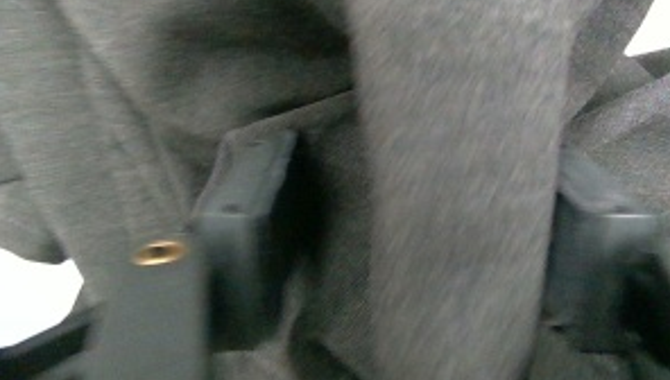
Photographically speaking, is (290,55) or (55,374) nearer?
(55,374)

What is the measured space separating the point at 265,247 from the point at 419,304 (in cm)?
2.6

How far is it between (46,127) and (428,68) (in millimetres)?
104

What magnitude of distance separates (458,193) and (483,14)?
0.027 meters

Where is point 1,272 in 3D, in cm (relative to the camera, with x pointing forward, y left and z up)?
(20.8, 13.4, -3.3)

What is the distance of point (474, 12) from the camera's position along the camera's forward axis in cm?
7.1

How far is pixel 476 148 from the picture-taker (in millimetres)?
74

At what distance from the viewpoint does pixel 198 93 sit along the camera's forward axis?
0.107 metres

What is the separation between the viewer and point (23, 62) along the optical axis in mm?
126

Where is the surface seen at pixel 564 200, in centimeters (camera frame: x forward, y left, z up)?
(8.0, -3.8, -0.2)

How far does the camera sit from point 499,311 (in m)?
0.079

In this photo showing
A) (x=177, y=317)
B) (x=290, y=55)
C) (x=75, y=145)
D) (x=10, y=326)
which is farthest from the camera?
(x=10, y=326)

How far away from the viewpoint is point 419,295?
0.079 metres

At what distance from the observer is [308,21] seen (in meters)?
0.093

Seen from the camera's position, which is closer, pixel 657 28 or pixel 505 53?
pixel 505 53

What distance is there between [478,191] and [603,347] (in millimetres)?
33

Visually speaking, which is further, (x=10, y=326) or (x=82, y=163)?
(x=10, y=326)

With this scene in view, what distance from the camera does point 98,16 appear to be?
108 mm

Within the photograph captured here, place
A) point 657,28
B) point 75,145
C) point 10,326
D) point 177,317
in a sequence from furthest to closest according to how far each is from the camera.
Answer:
point 657,28 → point 10,326 → point 75,145 → point 177,317

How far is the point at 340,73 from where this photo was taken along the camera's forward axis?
0.101 metres

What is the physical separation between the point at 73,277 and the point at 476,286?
182 millimetres

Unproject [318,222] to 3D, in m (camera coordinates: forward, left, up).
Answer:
(0.109, 0.004, -0.007)
